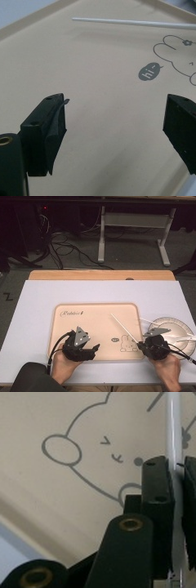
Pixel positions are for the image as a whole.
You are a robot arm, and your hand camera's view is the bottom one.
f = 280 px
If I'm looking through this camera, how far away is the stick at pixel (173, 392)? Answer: 11.6 cm
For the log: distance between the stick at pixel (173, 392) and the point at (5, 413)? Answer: 9.1 cm
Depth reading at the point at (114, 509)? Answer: 13.3 cm
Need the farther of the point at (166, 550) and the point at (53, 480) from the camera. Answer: the point at (53, 480)
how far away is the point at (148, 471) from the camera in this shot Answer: 9.3 cm
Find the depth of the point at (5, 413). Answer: 15.8 cm
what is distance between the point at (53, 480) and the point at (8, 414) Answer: 4.6 cm
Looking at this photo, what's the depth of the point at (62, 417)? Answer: 15.1 cm
